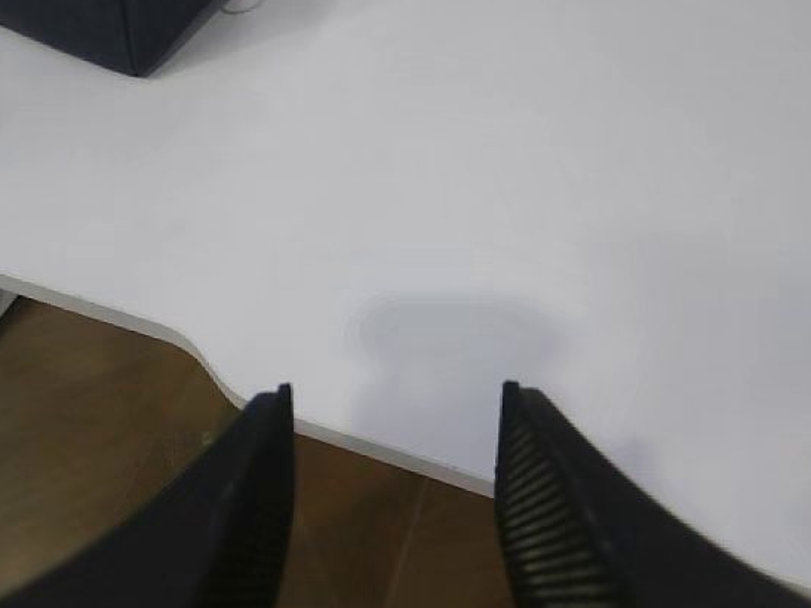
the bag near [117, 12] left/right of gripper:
Left.
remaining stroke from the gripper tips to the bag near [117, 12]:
37 centimeters.
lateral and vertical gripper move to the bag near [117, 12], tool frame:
Left: 16 centimeters, up: 4 centimeters.
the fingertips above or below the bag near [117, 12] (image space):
Below.
